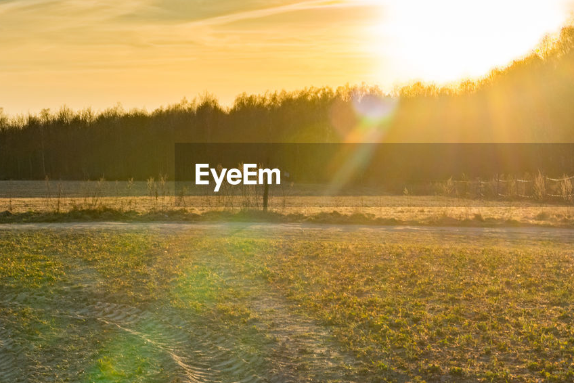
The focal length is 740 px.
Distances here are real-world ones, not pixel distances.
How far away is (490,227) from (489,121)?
38350 mm

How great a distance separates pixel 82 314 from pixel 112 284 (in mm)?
1945

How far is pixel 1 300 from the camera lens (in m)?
11.7

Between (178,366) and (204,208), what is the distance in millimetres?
18778

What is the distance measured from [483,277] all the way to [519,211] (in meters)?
16.8

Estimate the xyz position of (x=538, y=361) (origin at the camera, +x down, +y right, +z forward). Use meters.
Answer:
(1.84, 2.73, 8.00)

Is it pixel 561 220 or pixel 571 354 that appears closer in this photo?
pixel 571 354

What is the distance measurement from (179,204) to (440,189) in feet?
66.2

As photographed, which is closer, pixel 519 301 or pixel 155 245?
pixel 519 301

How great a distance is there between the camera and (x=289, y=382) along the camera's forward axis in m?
7.65

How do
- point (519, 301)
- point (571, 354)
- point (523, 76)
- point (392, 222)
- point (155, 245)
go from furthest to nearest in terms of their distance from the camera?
point (523, 76) → point (392, 222) → point (155, 245) → point (519, 301) → point (571, 354)

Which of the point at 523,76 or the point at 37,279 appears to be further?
the point at 523,76

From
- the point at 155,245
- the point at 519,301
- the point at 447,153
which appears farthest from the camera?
the point at 447,153

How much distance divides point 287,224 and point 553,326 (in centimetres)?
1394

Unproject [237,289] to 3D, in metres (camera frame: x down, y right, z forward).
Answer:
(1.63, -0.82, 12.31)

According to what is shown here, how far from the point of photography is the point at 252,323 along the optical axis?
32.9 ft

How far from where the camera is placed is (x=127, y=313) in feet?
35.4

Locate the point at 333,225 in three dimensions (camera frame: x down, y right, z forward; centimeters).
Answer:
(106, 145, 2300)

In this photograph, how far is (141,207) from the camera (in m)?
28.8

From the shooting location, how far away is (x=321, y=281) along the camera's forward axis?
1283 cm

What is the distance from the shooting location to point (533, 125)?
50.5 meters

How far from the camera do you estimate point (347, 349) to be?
869cm

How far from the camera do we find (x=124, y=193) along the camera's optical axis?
44605 millimetres
